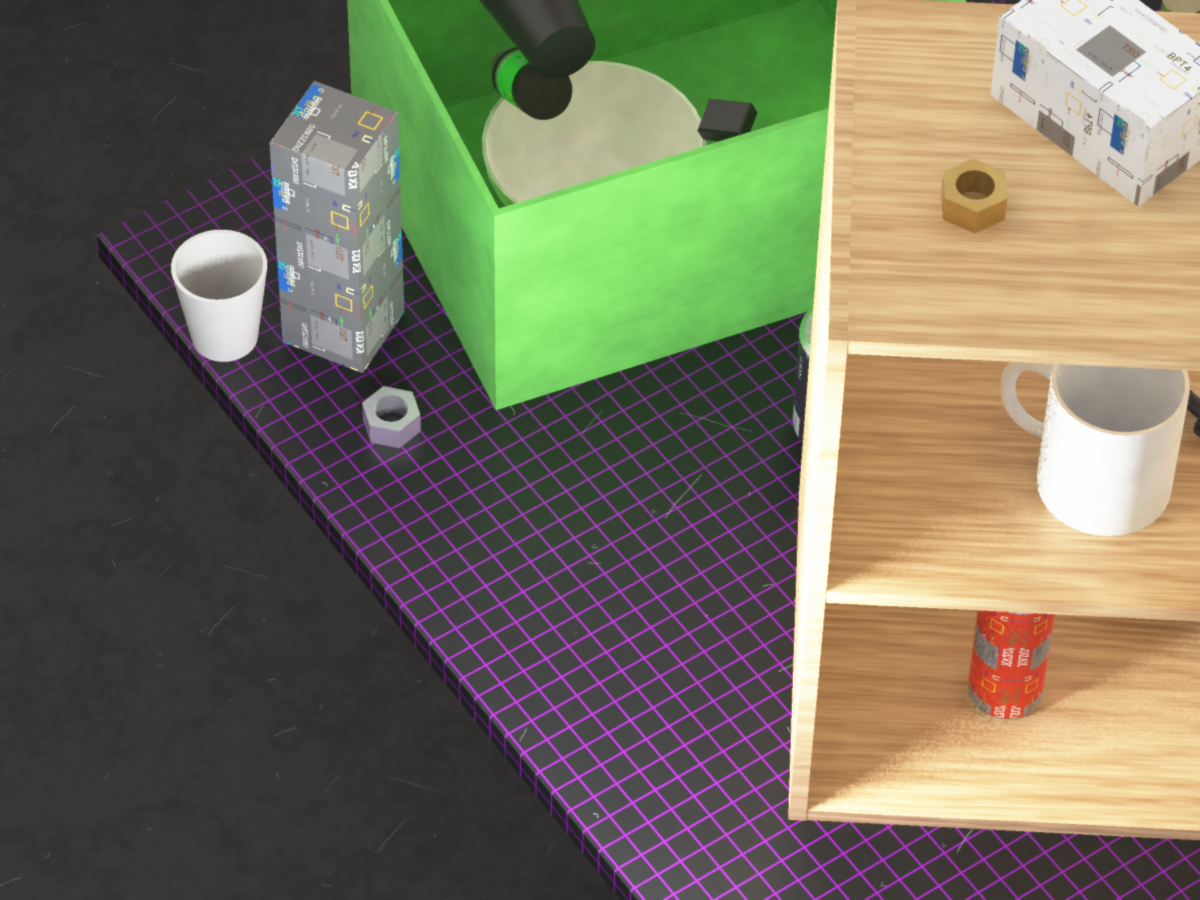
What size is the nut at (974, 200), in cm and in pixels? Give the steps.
Real span ≈ 4.8 cm
Endpoints: (974, 159), (974, 232)
Apparent span = 232 - 159 = 73 px
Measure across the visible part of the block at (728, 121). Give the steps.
Real span ≈ 3.9 cm
Endpoints: (702, 119), (752, 123)
Apparent span = √((752 - 702)² + (123 - 119)²) = 50 px
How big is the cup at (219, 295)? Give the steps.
Real span ≈ 9.8 cm
Endpoints: (219, 230), (219, 360)
Apparent span = 360 - 230 = 130 px
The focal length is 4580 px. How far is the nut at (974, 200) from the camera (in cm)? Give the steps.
Depth = focal length · real span / apparent span = 4580 · 4.8 / 73 = 301.2 cm
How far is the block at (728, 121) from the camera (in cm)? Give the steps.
Depth = focal length · real span / apparent span = 4580 · 3.9 / 50 = 357.2 cm
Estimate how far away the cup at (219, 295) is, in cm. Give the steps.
Depth = focal length · real span / apparent span = 4580 · 9.8 / 130 = 345.3 cm
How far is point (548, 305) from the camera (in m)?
3.340
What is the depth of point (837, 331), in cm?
277.9
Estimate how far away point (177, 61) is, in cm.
479.3
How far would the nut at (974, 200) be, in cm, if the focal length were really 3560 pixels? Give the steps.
Depth = focal length · real span / apparent span = 3560 · 4.8 / 73 = 234.1 cm
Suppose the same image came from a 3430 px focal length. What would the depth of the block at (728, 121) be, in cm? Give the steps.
Depth = focal length · real span / apparent span = 3430 · 3.9 / 50 = 267.5 cm
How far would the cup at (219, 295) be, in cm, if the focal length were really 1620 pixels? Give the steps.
Depth = focal length · real span / apparent span = 1620 · 9.8 / 130 = 122.1 cm
